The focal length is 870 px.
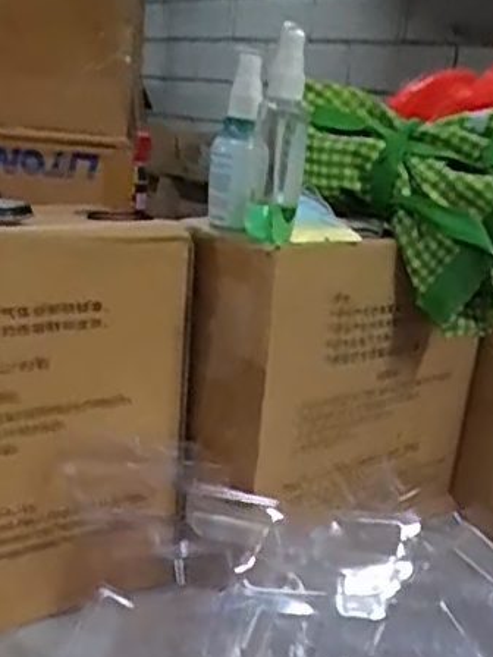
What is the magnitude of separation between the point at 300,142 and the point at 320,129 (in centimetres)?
10.5

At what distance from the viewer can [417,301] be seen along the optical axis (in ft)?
2.178

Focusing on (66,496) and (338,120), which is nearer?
(66,496)

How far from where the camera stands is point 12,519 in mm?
588

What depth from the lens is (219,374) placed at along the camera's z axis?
630 mm

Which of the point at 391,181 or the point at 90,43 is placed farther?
the point at 90,43

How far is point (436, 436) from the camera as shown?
2.552 ft

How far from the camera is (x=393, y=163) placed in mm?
679

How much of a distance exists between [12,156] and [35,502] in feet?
1.083

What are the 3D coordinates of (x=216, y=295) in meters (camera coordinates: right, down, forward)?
(-0.021, -0.023, 0.625)

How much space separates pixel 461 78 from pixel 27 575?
1.845 feet

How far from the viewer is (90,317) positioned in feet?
1.914

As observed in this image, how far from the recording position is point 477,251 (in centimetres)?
64.5

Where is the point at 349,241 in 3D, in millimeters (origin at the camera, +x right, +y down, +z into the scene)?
(74, -62, 631)

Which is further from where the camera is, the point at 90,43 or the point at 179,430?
the point at 90,43

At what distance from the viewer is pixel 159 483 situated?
0.638 metres

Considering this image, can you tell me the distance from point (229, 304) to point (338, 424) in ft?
0.438

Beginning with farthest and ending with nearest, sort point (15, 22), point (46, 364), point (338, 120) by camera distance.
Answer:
1. point (15, 22)
2. point (338, 120)
3. point (46, 364)

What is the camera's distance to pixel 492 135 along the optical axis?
673 millimetres

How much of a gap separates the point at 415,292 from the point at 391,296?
1.9 cm

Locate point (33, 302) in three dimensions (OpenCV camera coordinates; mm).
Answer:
(-133, -16, 553)

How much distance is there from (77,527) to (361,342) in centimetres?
25.1

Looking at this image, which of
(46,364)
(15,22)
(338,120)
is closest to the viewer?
(46,364)
